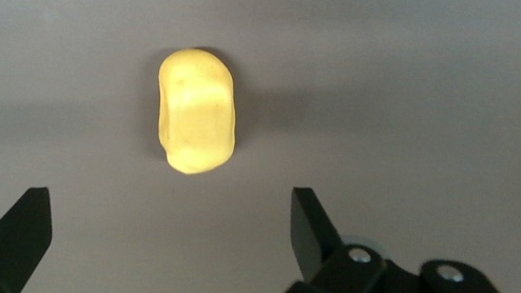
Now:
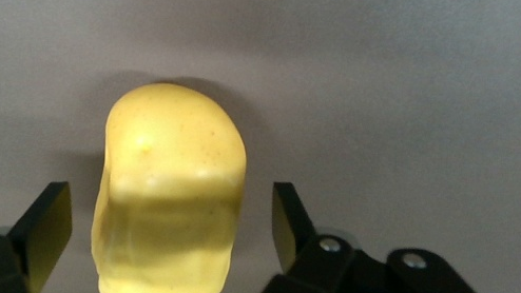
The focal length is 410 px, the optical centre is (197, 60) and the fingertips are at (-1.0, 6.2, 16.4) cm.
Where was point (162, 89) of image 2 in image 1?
[189, 51]
